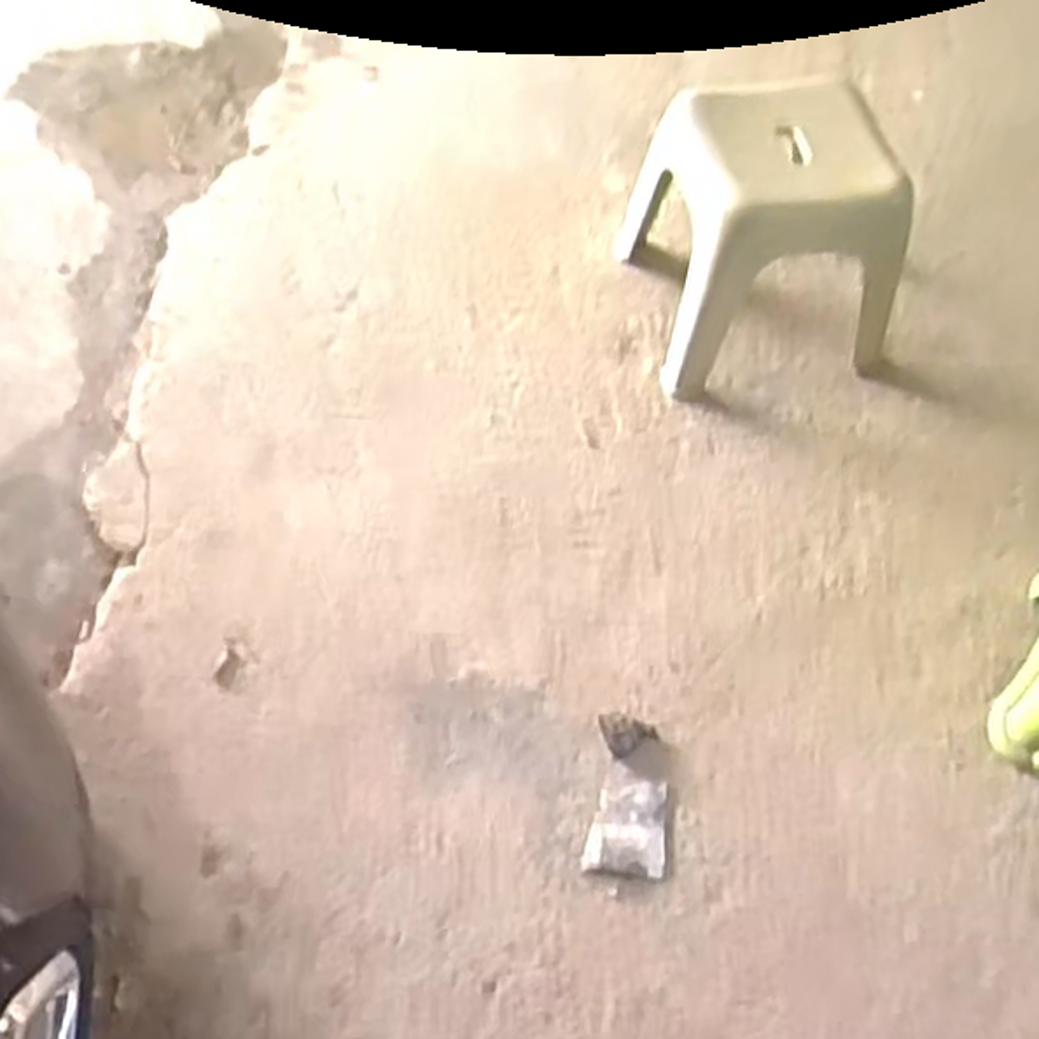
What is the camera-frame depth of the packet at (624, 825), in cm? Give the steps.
Opposite edges: (624, 771), (624, 877)
Real size across the view: about 11.6 cm
Size in pixels = 877 - 771 = 106 px
Focal length: about 1170 px
Depth = focal length * real size / size in pixels = 1170 * 11.6 / 106 = 128.0 cm
